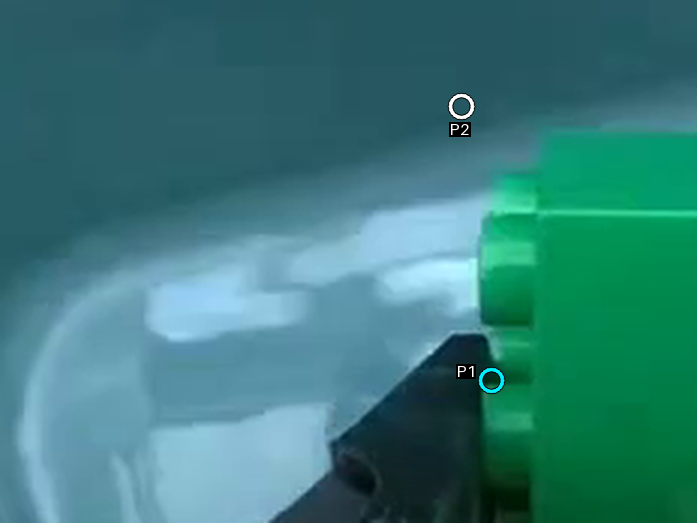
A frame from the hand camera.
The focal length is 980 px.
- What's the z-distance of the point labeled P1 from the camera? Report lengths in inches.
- around 3.6 inches
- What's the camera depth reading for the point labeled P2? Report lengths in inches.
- around 7.6 inches
